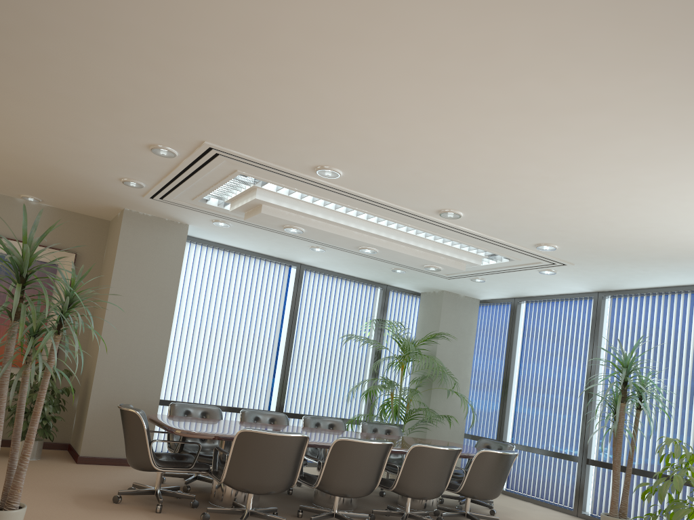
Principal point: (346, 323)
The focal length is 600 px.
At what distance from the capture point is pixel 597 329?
8.11 meters

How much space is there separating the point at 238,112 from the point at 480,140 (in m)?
1.65

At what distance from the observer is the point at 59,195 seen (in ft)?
22.9

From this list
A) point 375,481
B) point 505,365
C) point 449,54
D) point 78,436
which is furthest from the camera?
point 505,365

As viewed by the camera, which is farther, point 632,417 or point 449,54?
point 632,417

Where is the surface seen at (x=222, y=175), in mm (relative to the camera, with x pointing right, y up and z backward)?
(-1134, 1350, -5452)

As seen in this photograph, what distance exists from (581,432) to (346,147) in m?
5.57

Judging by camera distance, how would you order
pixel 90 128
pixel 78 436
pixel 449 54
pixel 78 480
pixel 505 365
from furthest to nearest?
1. pixel 505 365
2. pixel 78 436
3. pixel 78 480
4. pixel 90 128
5. pixel 449 54

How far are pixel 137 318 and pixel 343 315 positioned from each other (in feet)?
11.3

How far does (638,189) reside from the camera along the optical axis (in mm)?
4444

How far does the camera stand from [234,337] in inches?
340

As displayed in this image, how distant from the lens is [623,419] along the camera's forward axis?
22.0ft

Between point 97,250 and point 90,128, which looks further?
point 97,250

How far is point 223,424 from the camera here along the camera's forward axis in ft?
19.9

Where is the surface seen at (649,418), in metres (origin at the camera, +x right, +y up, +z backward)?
(3.49, -1.09, -6.88)

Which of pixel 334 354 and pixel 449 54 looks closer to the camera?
pixel 449 54

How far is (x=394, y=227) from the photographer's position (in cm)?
643

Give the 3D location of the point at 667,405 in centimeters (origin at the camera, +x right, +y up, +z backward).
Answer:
(387, -100, -722)

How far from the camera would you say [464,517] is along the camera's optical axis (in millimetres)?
6821

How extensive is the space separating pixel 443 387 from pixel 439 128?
6283 mm

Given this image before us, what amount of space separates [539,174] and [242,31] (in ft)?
7.89

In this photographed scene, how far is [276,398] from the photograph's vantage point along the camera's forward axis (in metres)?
8.89

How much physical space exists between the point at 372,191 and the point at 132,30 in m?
2.56
